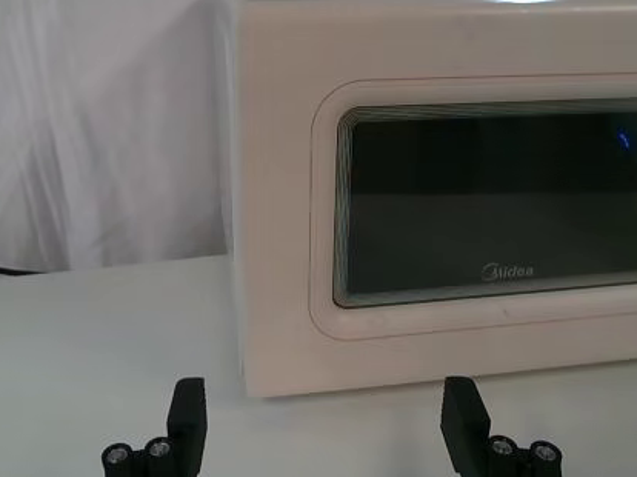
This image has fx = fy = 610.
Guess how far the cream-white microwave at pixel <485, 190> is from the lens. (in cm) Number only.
36.6
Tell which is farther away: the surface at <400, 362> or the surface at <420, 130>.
surface at <400, 362>
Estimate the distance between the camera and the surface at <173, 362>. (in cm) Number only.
44.5
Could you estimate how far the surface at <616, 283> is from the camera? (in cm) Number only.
41.9
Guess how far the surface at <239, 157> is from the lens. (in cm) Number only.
32.1
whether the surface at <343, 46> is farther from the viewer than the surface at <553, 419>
No.
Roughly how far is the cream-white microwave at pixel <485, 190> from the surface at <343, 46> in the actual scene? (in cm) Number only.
12.7
